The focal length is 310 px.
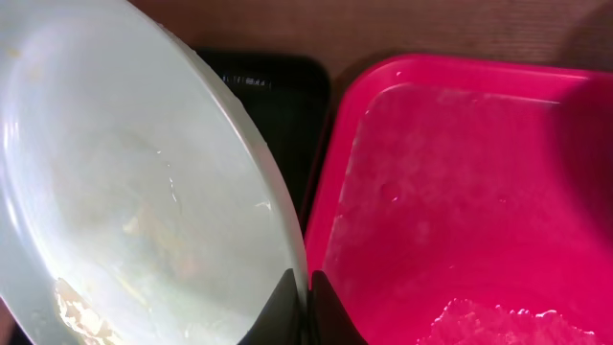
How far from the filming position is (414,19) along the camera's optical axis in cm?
23.7

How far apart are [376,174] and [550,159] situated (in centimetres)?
10.6

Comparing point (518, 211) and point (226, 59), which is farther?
point (226, 59)

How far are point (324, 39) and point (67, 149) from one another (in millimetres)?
200

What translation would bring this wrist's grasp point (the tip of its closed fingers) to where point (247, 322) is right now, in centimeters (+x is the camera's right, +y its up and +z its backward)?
(-1.9, -1.7, -1.1)

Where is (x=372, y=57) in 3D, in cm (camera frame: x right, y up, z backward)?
(5.3, 8.8, -24.0)

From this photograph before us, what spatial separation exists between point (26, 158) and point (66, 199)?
2.4 cm

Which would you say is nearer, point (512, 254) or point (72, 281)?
point (72, 281)

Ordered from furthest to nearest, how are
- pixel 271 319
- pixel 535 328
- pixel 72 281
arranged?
pixel 535 328
pixel 72 281
pixel 271 319

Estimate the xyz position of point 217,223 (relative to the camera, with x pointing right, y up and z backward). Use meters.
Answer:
(-0.028, -0.017, -0.101)

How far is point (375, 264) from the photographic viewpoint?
0.673 feet

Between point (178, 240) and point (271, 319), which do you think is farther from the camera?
point (178, 240)

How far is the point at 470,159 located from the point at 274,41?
0.594ft

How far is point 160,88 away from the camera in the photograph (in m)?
0.093

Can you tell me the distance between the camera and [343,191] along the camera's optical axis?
0.725 feet

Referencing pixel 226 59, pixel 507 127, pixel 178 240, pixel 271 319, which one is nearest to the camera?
pixel 271 319

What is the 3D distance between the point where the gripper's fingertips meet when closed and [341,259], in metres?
0.122

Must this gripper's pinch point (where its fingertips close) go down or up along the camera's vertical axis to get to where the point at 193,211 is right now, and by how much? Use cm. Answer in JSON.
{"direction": "up", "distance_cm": 2.2}

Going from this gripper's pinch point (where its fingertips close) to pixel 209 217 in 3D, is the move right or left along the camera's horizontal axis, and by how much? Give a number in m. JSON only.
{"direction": "left", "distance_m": 0.031}

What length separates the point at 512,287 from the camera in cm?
18.3

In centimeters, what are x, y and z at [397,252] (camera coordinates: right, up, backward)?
(6.1, -5.3, -20.3)

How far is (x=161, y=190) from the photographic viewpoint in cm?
10.7

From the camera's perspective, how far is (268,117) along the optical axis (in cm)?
24.6

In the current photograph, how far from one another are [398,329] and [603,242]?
12.7 centimetres

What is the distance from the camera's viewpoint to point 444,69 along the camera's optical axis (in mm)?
208

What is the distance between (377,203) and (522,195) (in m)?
0.088

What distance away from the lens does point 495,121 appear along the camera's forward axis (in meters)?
0.204
